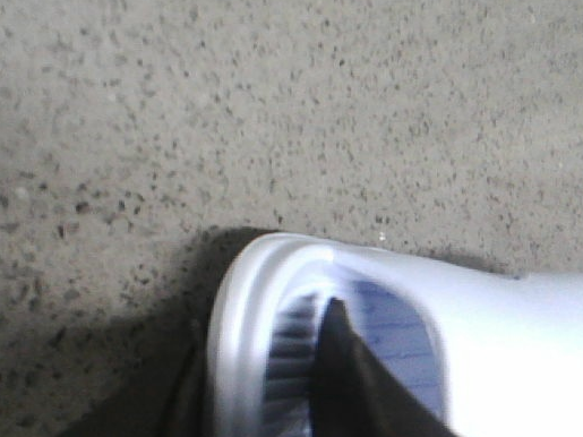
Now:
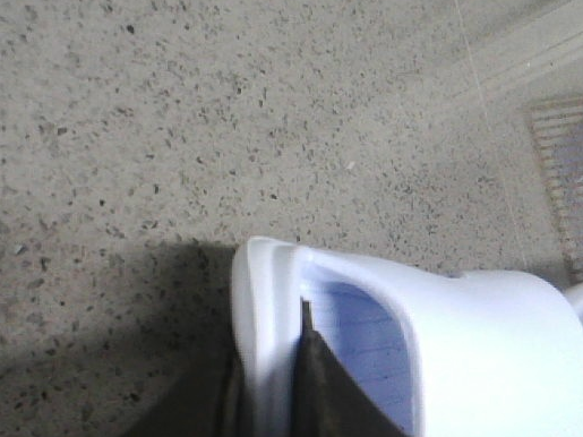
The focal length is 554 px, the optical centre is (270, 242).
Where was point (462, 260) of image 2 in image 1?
out of view
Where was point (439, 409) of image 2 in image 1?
out of view
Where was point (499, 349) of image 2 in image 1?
out of view
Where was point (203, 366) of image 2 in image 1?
on the gripper
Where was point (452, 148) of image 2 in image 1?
out of view
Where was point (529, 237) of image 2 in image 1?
out of view
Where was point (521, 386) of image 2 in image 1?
out of view
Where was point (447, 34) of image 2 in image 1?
out of view
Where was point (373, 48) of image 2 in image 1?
out of view
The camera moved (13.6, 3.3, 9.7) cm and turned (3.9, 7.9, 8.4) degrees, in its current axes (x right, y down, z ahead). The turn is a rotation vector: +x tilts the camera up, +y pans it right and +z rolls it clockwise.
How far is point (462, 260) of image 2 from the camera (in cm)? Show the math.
Match in image 1: out of view, so can't triangulate
Depth ≈ 28.6 cm
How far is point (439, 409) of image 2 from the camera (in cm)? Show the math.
Match in image 1: out of view, so can't triangulate
Depth ≈ 15.1 cm
